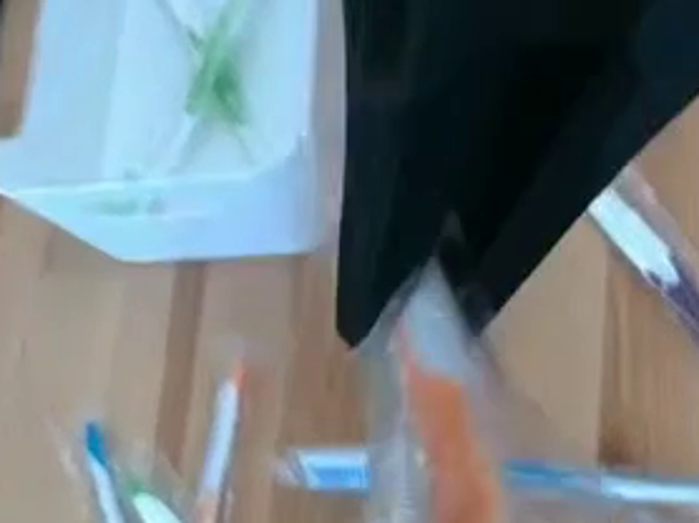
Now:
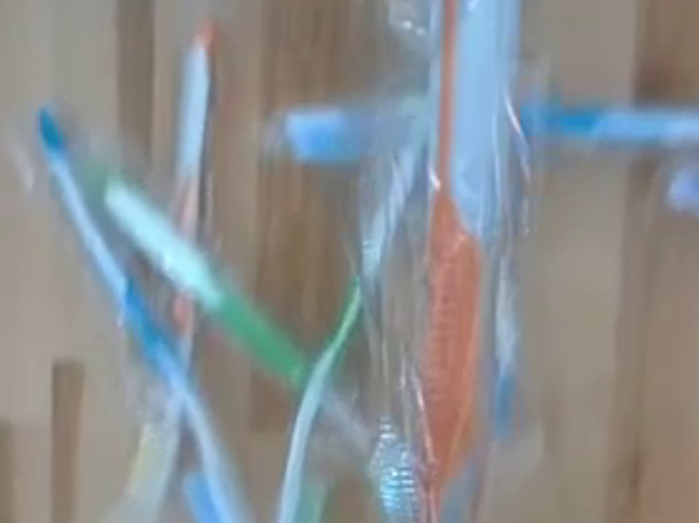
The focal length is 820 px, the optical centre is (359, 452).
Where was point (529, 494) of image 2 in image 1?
out of view
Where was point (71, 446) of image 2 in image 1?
out of view
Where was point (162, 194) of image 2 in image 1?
[185, 506]
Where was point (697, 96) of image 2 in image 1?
[651, 464]
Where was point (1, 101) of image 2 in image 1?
[56, 411]
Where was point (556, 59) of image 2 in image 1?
[533, 423]
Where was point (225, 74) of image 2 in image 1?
[251, 408]
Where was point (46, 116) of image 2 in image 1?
[93, 430]
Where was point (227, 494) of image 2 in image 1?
out of view
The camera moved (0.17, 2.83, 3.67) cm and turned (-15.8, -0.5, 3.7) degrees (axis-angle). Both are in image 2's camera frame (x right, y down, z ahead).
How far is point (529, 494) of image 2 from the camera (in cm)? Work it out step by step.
Same point in image 1: out of view, so can't triangulate
Estimated depth ≈ 29.3 cm
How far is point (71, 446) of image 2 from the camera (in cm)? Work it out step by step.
Same point in image 1: out of view, so can't triangulate
Estimated depth ≈ 33.5 cm
